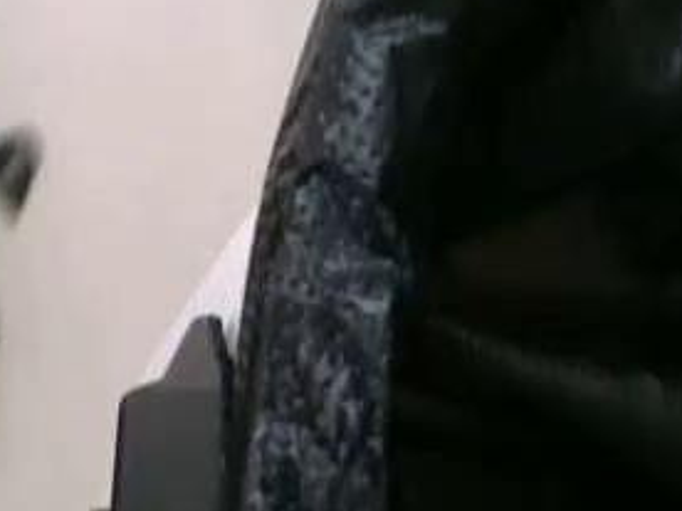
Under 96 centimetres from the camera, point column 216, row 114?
yes

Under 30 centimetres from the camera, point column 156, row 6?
no

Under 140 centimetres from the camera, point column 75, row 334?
yes

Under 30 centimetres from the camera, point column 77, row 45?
no

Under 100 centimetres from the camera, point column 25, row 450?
yes

